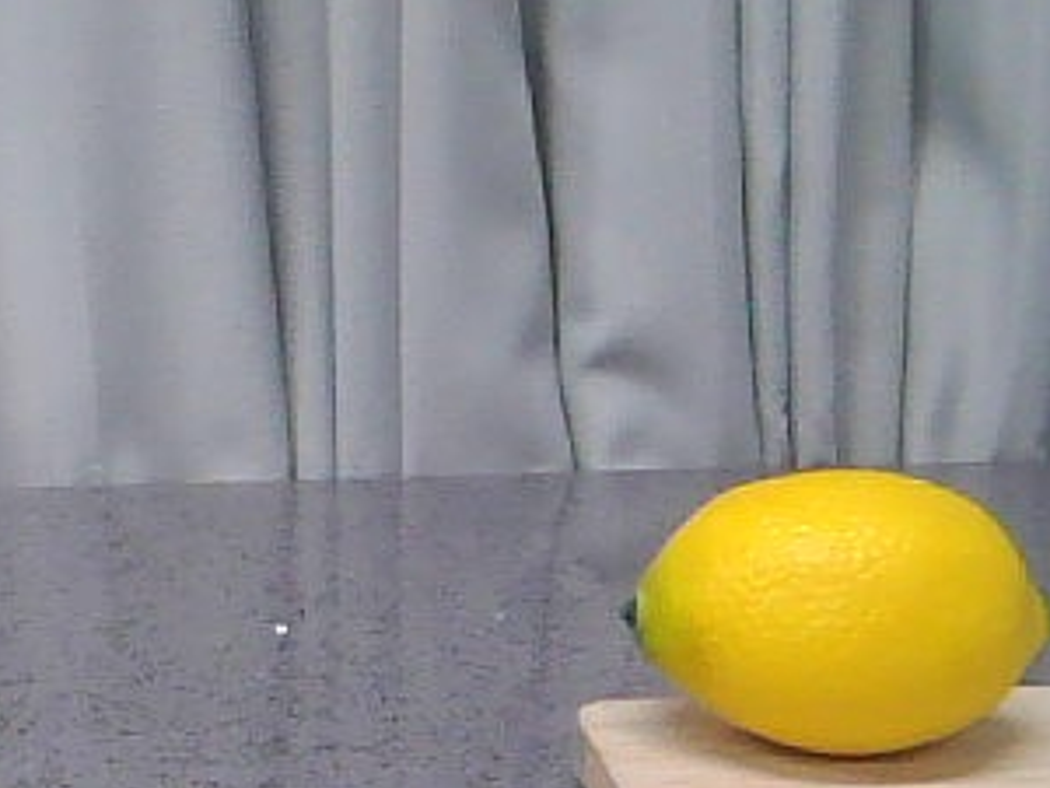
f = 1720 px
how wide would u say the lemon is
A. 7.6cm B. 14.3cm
A. 7.6cm
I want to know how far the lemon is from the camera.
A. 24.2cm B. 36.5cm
B. 36.5cm
